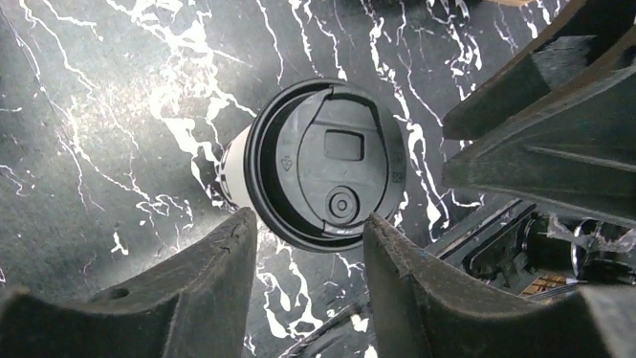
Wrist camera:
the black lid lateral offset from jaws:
7 millimetres to the right.
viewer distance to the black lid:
195 millimetres.
